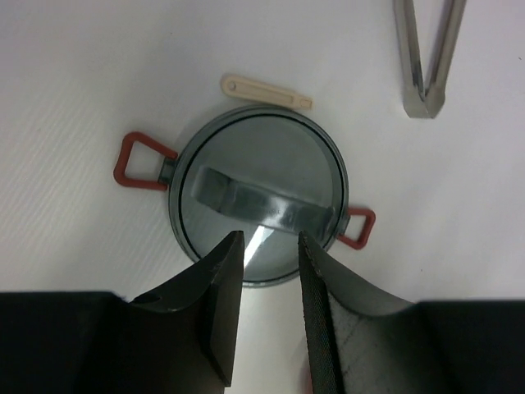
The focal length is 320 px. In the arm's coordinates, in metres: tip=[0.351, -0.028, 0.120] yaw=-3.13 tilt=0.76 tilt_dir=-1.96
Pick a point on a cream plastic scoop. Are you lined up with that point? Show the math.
Cream plastic scoop: at (238, 86)
Spot straight below the gripper: (227, 202)
Error right in the image ≈ 0.013 m
Error up in the image ≈ 0.083 m
Image right, in the arm's axes = (cos(yaw), sin(yaw)) = (cos(-3.13), sin(-3.13)) = (-1.000, -0.012)
Image up, in the arm's axes = (-sin(yaw), cos(yaw)) = (0.012, -1.000)
Move = error right × image right + error up × image up = 0.013 × (-1.000, -0.012) + 0.083 × (0.012, -1.000) = (-0.012, -0.083) m
New position = tip + move = (0.351, -0.028) + (-0.012, -0.083) = (0.339, -0.111) m
Distance to move = √((-0.012)² + (-0.083)²) = 0.084 m
Lined up (within 0.02 m)? 0.084 ≥ 0.02, so no
